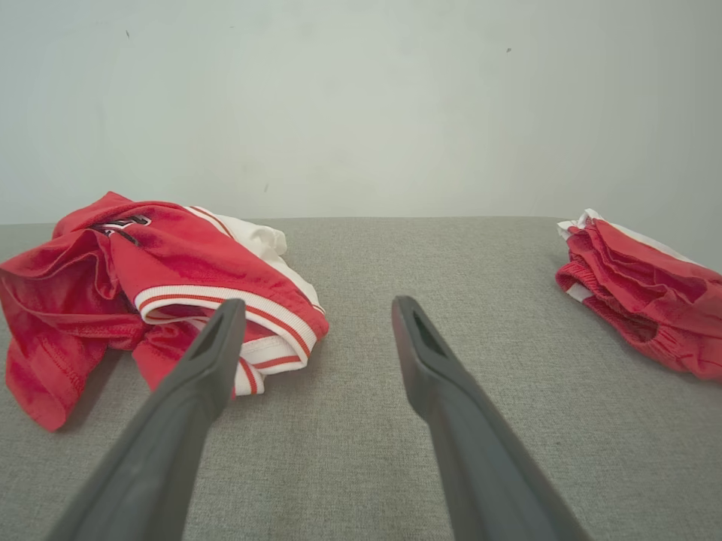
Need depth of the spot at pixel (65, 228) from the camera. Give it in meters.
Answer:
~0.231 meters.
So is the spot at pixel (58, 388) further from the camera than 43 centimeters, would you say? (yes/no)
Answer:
No.
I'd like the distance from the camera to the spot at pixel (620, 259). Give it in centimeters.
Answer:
~29.3 centimeters.
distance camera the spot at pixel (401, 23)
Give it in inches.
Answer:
~21.8 inches.
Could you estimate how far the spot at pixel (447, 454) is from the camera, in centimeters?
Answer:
~7.2 centimeters.
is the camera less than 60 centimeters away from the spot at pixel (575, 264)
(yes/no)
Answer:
Yes.
